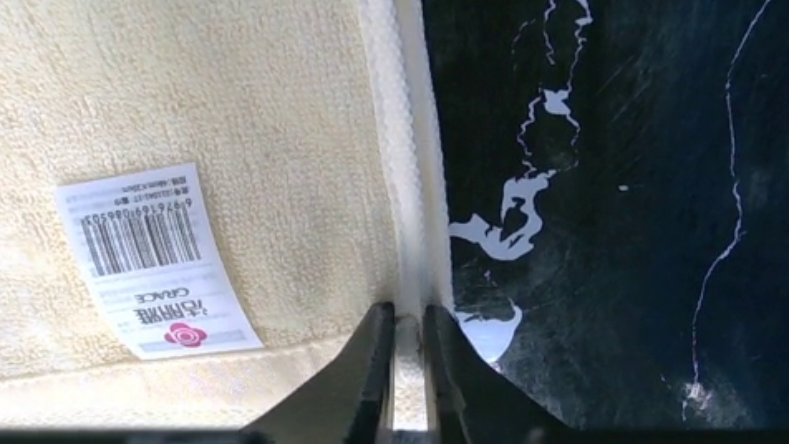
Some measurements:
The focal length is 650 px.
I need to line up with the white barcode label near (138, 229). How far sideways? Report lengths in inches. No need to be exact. It's 2 in left.
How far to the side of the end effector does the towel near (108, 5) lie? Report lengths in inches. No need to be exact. Something like 2 in left.
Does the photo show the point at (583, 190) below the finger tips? No.
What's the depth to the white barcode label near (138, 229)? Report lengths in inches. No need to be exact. I'd estimate 5 in.
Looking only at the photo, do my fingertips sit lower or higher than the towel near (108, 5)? The fingertips are lower in the photo.
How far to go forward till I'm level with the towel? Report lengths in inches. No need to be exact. About 1 in along the axis.
